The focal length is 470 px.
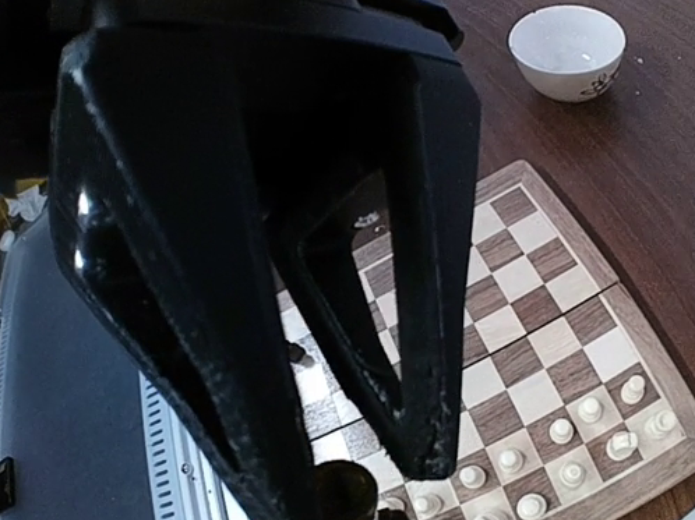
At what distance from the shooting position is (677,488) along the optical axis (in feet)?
0.790

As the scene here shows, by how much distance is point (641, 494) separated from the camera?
23.4 cm

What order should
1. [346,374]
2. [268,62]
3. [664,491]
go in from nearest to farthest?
1. [268,62]
2. [346,374]
3. [664,491]

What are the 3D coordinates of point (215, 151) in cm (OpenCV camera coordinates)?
(-1.6, -1.4, 5.6)

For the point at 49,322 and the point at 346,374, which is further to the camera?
the point at 49,322

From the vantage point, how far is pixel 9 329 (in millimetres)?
670

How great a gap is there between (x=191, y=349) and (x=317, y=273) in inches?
2.17

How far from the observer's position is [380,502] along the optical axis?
0.299 metres

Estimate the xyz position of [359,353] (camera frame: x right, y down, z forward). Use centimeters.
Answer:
(0.3, 2.0, 10.2)

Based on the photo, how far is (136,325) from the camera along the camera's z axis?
80 millimetres

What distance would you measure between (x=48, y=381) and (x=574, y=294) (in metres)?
0.645

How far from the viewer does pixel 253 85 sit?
73 mm

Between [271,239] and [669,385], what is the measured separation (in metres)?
0.285

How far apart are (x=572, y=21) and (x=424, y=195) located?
0.470 meters

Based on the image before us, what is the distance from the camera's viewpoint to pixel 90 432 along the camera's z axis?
1.553 ft

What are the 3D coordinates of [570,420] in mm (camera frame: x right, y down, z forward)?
(148, 104, 277)

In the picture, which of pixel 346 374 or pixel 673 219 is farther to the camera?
pixel 673 219

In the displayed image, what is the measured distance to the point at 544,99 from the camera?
447 mm

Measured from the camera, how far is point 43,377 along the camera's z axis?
0.563 meters

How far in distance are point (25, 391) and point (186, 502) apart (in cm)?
37.6

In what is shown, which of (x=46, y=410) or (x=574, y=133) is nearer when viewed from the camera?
(x=574, y=133)

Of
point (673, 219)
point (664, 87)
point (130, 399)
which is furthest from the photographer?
point (130, 399)

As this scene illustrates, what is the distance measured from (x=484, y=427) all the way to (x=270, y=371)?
0.279 meters
